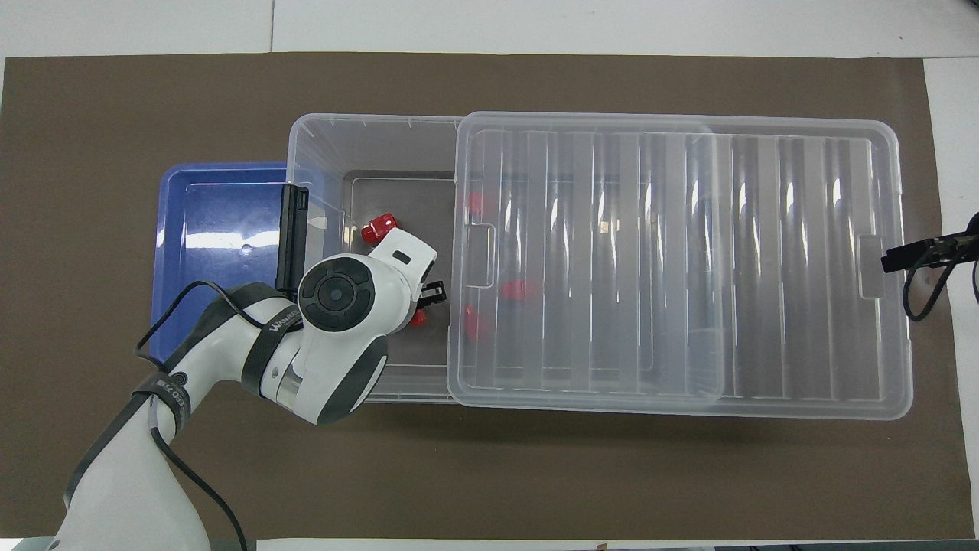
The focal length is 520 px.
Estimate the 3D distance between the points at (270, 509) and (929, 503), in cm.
102.2
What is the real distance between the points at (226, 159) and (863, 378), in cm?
99.2
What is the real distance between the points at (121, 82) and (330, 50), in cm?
36.0
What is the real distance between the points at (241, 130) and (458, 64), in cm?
38.3
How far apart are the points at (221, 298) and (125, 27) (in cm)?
70.9
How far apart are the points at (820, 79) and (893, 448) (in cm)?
61.0
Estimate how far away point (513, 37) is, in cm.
90.6
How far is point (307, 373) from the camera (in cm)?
49.9
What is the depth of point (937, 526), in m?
0.809
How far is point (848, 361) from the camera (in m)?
0.658
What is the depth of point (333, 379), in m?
0.503
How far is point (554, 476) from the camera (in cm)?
81.9
